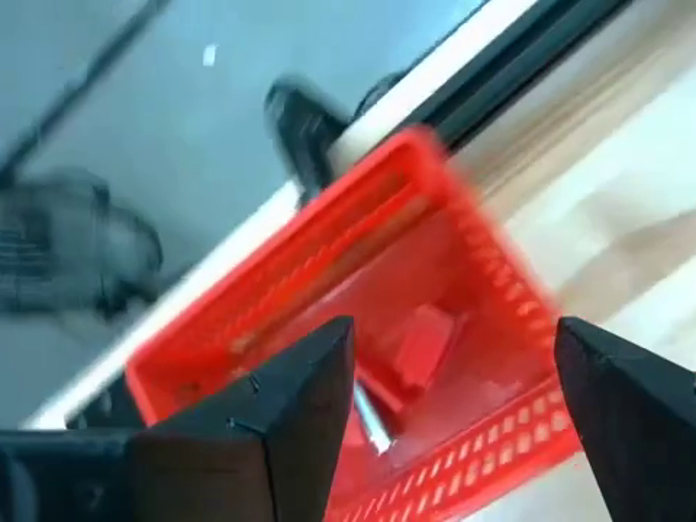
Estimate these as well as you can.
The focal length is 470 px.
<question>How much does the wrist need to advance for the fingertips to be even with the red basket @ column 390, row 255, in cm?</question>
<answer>10.7</answer>
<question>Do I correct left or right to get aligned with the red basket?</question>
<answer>left</answer>
